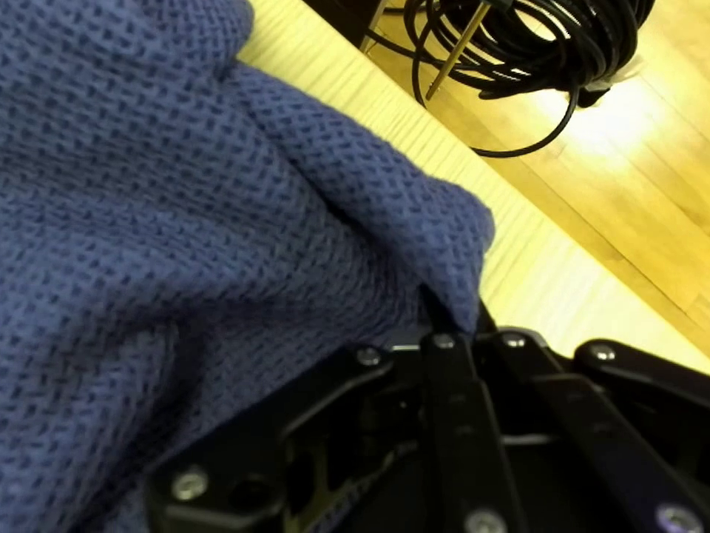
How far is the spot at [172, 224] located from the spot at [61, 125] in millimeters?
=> 40 millimetres
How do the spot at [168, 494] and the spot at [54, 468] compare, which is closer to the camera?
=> the spot at [168, 494]
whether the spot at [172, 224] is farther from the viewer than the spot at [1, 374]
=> yes
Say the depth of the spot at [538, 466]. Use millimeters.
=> 89 millimetres
